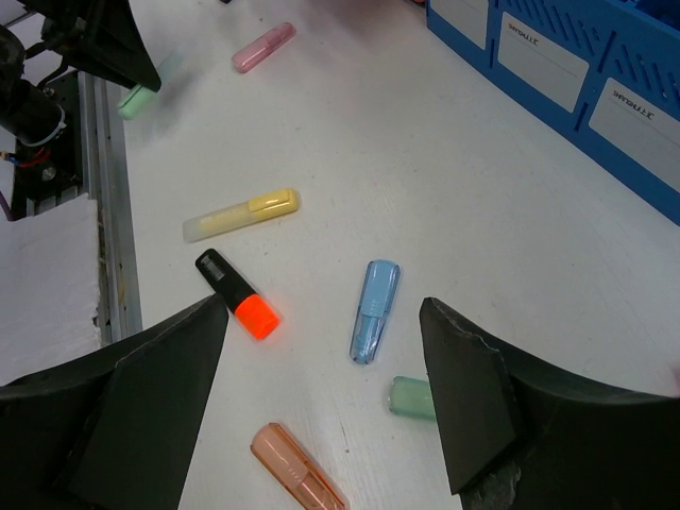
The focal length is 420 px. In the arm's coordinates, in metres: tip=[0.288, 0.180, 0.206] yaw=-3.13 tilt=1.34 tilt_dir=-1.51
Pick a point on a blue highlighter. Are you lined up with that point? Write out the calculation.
Blue highlighter: at (374, 310)
Spot straight below the gripper: (384, 389)
Offset right in the image: about -0.003 m
Offset up in the image: about 0.059 m
Image right, in the arm's axes = (cos(yaw), sin(yaw)) = (cos(-3.13), sin(-3.13)) = (-1.000, -0.012)
Image up, in the arm's axes = (-sin(yaw), cos(yaw)) = (0.012, -1.000)
Move = offset right * image right + offset up * image up = -0.003 * (-1.000, -0.012) + 0.059 * (0.012, -1.000) = (0.004, -0.059) m
New position = tip + move = (0.288, 0.180) + (0.004, -0.059) = (0.292, 0.121) m
Distance to move = sqrt(0.004^2 + (-0.059)^2) = 0.059 m
Lined up (within 0.02 m)? 0.059 >= 0.02, so no
